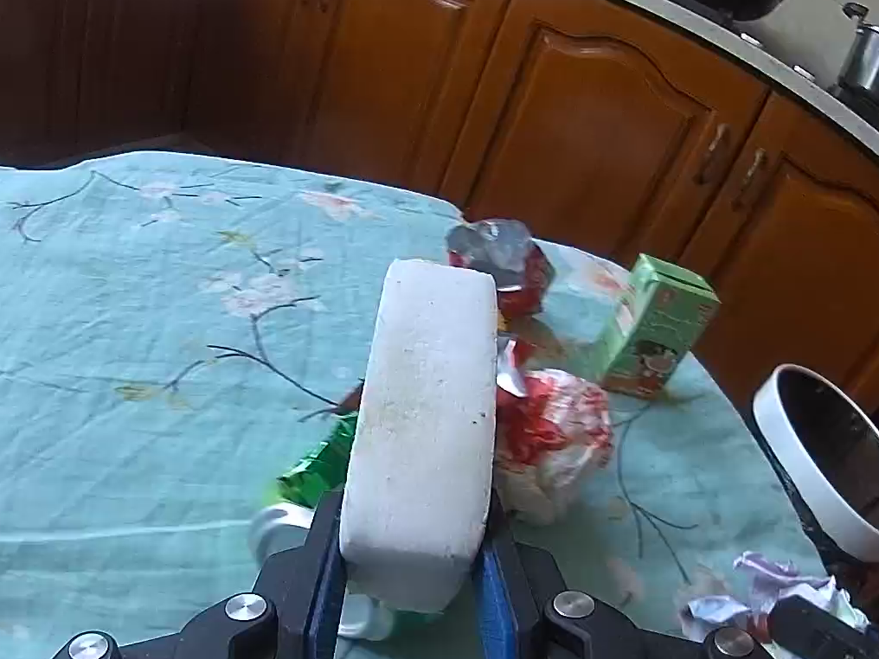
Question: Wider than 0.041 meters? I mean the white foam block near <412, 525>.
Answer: No.

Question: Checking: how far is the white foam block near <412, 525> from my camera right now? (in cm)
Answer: 9.7 centimeters.

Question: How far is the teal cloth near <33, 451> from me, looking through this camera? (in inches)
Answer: 7.1 inches.

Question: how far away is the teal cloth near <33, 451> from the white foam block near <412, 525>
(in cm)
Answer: 17.8 centimeters.

